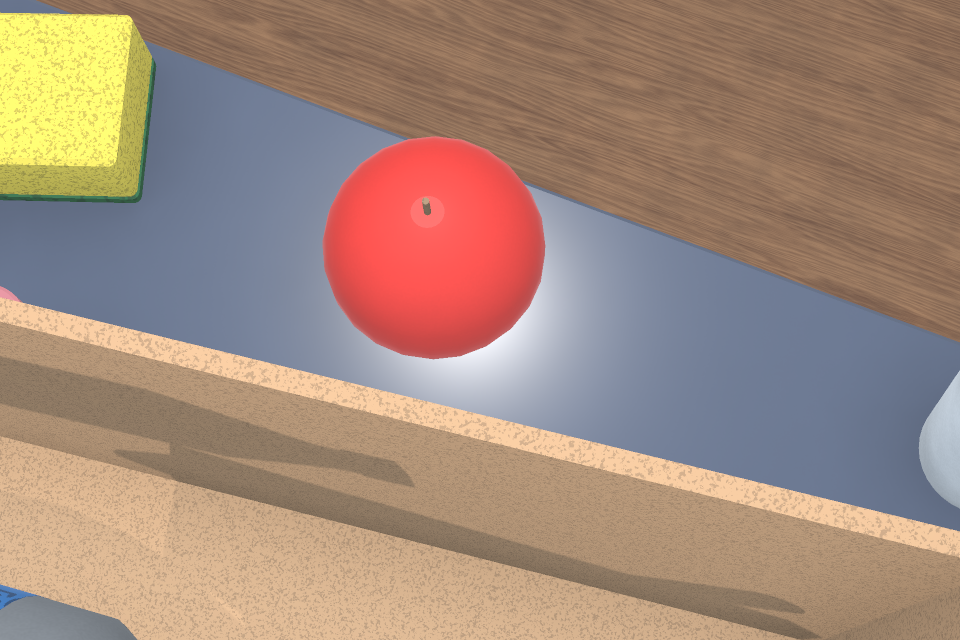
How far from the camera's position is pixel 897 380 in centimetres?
54.9

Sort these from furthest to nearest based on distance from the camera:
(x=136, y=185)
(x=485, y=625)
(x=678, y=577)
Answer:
1. (x=136, y=185)
2. (x=485, y=625)
3. (x=678, y=577)

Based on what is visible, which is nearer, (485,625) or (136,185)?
(485,625)

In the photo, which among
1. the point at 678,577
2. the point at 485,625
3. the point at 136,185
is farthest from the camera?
the point at 136,185

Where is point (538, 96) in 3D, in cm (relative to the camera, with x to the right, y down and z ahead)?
(6.5, -24.7, 160.1)

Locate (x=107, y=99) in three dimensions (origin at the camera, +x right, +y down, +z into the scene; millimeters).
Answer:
(-141, -83, 548)

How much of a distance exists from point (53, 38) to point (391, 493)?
243 millimetres

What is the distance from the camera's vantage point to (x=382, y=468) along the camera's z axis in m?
0.395

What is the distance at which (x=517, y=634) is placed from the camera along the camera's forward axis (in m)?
0.523

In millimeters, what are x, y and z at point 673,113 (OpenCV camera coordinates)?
(212, -226, 1590)

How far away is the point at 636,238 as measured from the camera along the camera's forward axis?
568 mm

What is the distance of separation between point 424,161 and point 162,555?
175mm

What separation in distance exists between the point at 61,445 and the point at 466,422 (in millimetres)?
255

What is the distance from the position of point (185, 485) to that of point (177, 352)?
8.76 inches

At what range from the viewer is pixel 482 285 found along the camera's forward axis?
0.498 metres

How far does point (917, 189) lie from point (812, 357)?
1.071 metres

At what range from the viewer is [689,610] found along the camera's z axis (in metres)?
0.521

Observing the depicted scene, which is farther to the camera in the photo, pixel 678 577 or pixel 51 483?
pixel 51 483

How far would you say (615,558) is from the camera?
1.459 feet

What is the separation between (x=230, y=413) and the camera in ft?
1.225

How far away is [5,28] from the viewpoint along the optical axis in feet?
1.831

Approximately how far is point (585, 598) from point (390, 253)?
0.145m

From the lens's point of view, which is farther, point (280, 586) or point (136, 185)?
point (136, 185)
